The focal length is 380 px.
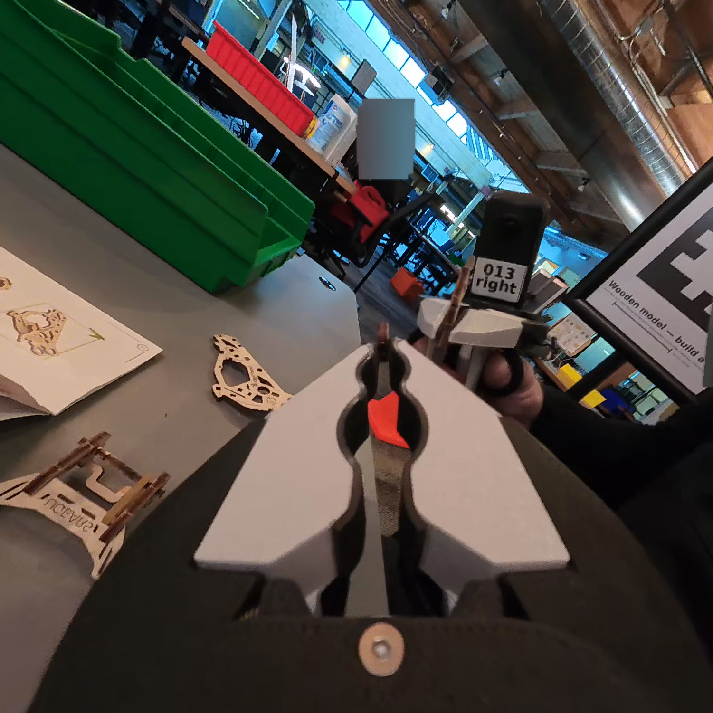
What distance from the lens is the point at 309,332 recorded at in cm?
47.0

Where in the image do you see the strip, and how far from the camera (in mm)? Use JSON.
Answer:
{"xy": [454, 307], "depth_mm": 177}

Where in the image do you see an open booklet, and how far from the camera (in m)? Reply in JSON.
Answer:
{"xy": [2, 322], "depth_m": 0.212}

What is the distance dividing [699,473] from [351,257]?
2529 millimetres

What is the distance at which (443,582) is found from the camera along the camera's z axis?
70 millimetres

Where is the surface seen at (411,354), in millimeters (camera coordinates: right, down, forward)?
(18, 0, 119)

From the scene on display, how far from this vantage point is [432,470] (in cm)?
7.7

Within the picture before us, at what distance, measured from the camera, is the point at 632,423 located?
356mm

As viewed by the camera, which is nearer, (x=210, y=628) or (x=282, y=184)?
(x=210, y=628)

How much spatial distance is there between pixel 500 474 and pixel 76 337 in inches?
9.82

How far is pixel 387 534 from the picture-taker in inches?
51.16

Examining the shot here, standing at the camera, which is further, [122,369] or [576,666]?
[122,369]

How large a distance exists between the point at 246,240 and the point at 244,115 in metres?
1.560

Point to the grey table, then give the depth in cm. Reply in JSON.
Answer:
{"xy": [153, 284], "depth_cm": 33.6}

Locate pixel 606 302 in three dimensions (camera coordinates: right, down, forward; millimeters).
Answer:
(377, -79, 548)

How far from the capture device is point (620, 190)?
4135 mm

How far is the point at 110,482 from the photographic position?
0.609 feet

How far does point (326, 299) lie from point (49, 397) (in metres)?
0.438

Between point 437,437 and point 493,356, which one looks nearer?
point 437,437

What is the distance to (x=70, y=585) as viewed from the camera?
14.6cm
